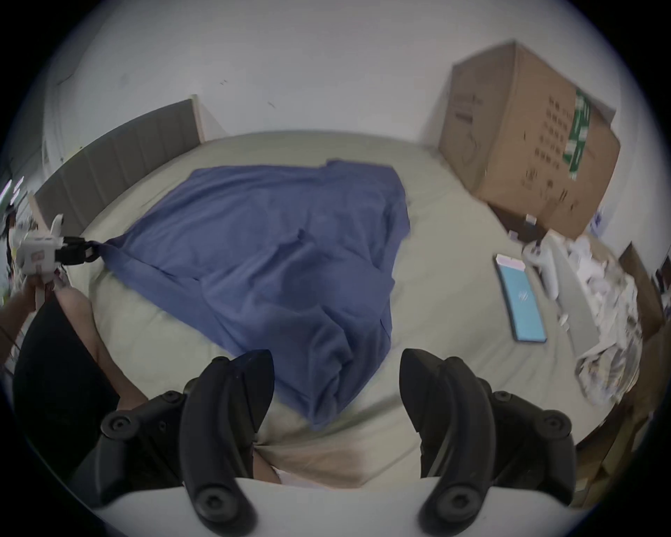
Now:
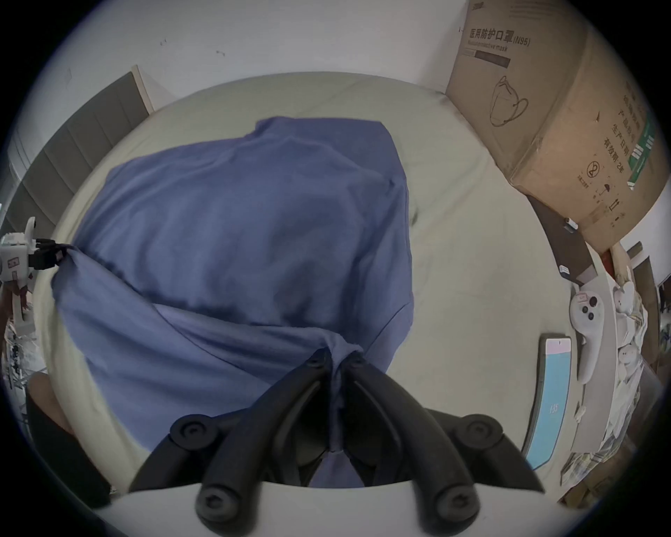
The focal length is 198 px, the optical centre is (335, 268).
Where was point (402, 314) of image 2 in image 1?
[404, 226]
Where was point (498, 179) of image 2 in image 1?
[463, 194]
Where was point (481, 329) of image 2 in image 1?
[445, 241]
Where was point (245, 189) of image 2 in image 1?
[329, 187]
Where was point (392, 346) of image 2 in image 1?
[401, 235]
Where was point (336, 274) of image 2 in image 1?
[376, 215]
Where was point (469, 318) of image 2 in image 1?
[437, 237]
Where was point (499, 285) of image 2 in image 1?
[455, 230]
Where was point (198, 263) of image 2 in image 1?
[310, 209]
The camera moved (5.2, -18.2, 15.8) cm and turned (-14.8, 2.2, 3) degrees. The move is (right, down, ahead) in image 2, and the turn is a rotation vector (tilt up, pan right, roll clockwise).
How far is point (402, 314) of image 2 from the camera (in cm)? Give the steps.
Match in image 1: (404, 226)
Lens distortion: small
Corrected for the turn = (404, 226) rotated by (14.8, -2.2, -3) degrees = (398, 165)
Parallax in y = 165 - 314 = -149 px
Pixels from centre = 165 - 268 = -103 px
Depth = (focal length × move down - pixels from centre × move ahead) / parallax = (198 × (-18.2) - (-103) × 15.8) / (-149) = (-3603.6 - (-1627.4)) / (-149) = -1976.2 / (-149) = 13.3 cm
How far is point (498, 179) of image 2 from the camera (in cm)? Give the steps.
Match in image 1: (463, 194)
Lens distortion: too large to triangulate
Depth ≈ 22.8 cm
